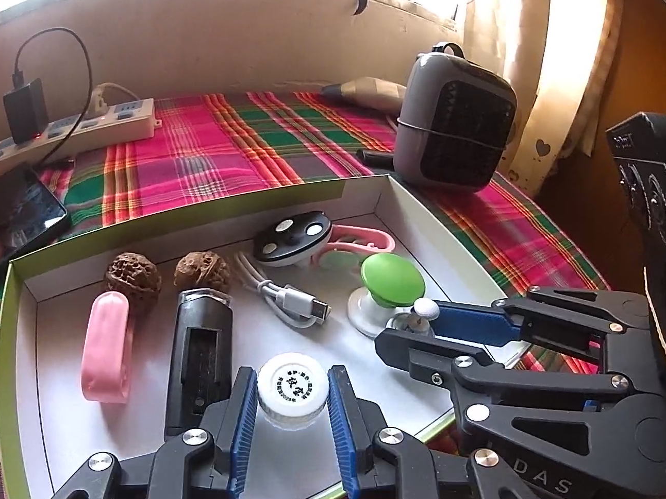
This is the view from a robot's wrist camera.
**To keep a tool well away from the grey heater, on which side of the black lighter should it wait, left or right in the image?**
left

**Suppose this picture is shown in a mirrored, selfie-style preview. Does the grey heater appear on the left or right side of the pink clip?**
left

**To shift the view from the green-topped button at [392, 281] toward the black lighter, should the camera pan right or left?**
left

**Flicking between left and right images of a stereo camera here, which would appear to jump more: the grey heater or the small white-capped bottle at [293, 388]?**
the small white-capped bottle

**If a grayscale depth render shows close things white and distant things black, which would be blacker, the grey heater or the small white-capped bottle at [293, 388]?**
the grey heater

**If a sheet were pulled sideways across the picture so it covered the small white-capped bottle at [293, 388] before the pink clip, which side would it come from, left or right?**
right

